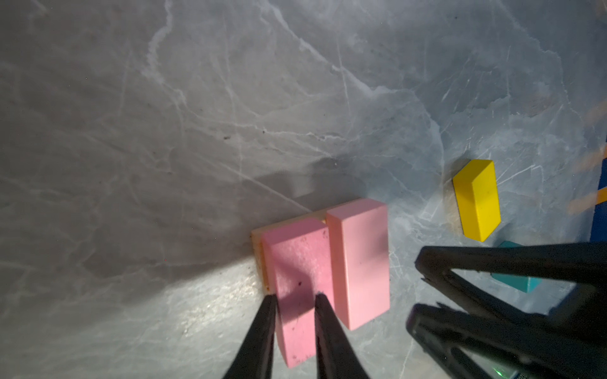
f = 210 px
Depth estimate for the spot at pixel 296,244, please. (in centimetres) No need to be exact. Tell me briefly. About 9 cm.
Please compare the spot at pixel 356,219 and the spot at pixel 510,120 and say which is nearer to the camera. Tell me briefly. The spot at pixel 356,219 is nearer.
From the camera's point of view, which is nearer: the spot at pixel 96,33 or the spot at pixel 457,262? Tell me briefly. Should be the spot at pixel 96,33.
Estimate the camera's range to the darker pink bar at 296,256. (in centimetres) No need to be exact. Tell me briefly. Around 10 cm.
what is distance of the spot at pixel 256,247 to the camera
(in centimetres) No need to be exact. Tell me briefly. Depth: 11 cm.
